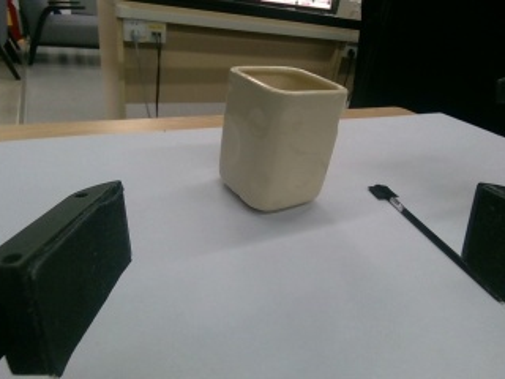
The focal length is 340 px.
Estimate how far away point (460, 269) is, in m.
0.274
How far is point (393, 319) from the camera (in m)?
0.220
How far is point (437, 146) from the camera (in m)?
0.535
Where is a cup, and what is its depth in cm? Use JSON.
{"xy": [284, 105], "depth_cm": 24.5}
